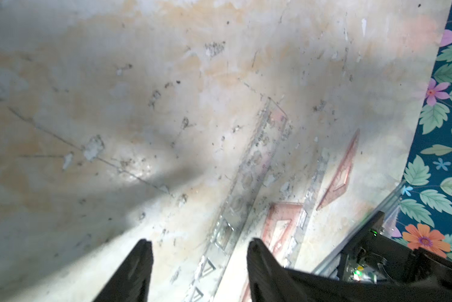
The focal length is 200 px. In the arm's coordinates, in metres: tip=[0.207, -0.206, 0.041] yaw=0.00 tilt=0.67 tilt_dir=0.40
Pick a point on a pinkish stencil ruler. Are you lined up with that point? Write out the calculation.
Pinkish stencil ruler: pixel (255, 164)
Where the gripper would land if it went straight down: (170, 213)
Error right in the picture ≈ 0.074 m
Error up in the picture ≈ 0.013 m
Picture right, in the arm's axes = (cos(yaw), sin(yaw)) = (cos(0.00), sin(0.00)) = (1.000, 0.000)
Picture up, in the arm's axes = (-sin(yaw), cos(yaw)) = (0.000, 1.000)
Move = error right × picture right + error up × picture up = 0.074 × (1.000, 0.000) + 0.013 × (0.000, 1.000) = (0.074, 0.013) m
Goal = tip + move = (0.207, -0.206) + (0.074, 0.013) = (0.281, -0.193) m
Length of the move = √(0.074² + 0.013²) = 0.075 m
Lined up (within 0.02 m)? 0.075 ≥ 0.02, so no
